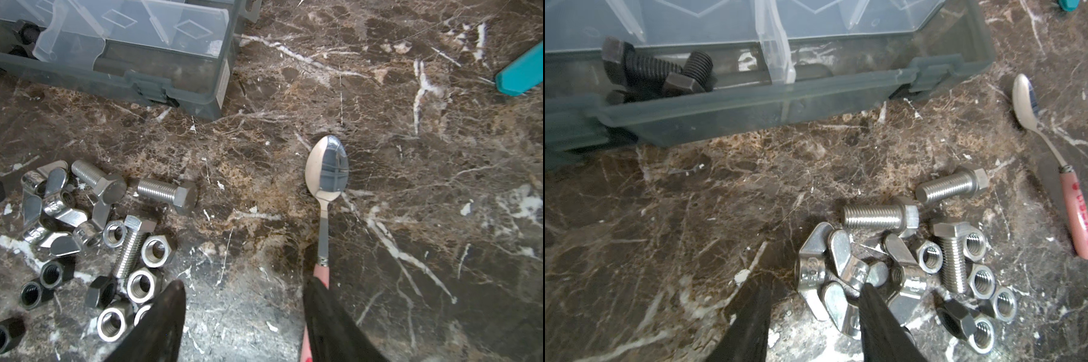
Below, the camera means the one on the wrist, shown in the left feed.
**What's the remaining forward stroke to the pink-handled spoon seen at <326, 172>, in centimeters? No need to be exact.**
I'd say 9 cm.

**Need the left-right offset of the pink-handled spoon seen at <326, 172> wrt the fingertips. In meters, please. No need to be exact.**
That's 0.07 m right.

